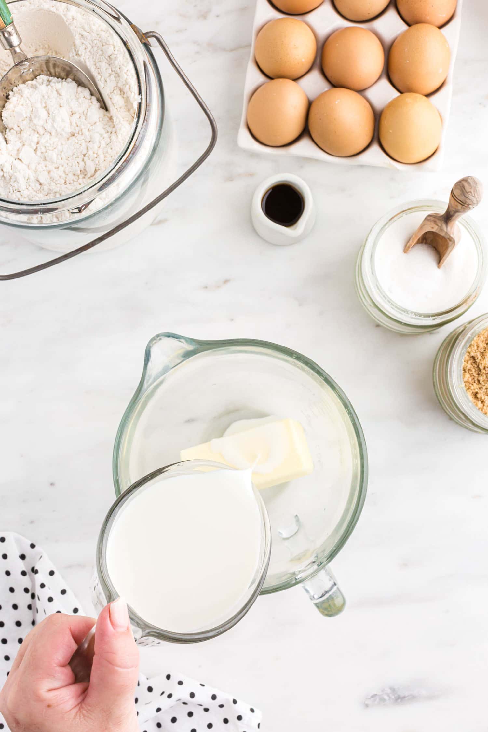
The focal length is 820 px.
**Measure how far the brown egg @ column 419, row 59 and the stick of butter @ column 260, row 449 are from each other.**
33.3 centimetres

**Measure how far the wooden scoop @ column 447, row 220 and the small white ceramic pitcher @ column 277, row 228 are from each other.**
13.5 centimetres

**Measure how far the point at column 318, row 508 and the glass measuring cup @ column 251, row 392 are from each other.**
10.7 centimetres

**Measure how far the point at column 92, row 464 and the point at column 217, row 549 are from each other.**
23.9 centimetres

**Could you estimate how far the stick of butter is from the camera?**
60.1 centimetres

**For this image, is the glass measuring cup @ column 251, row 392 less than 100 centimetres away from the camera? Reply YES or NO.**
YES

